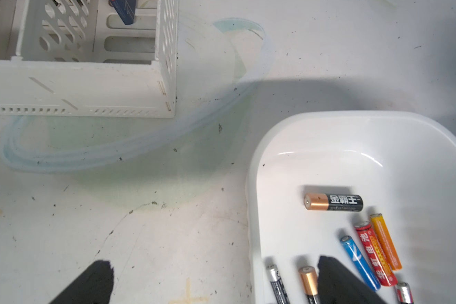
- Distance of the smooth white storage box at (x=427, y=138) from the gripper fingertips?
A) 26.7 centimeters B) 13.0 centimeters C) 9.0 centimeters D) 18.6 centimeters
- D
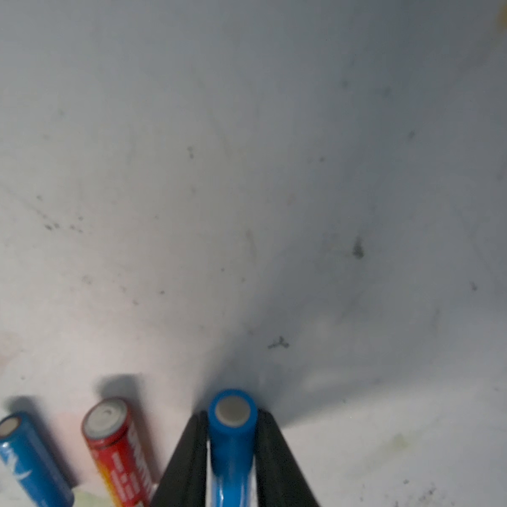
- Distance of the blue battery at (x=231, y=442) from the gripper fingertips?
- 1.6 centimeters.
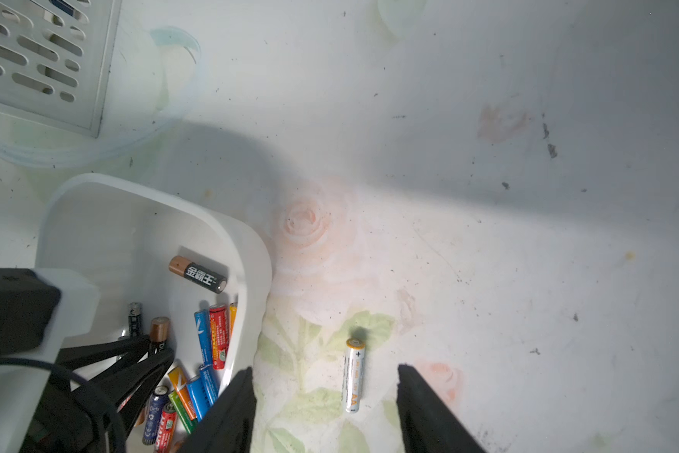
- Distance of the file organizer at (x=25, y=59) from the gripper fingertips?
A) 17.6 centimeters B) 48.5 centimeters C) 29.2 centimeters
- C
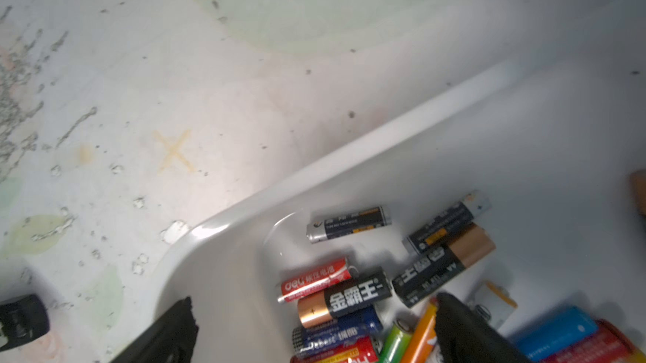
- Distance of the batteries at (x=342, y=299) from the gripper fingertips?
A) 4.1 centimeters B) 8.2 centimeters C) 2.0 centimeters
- A
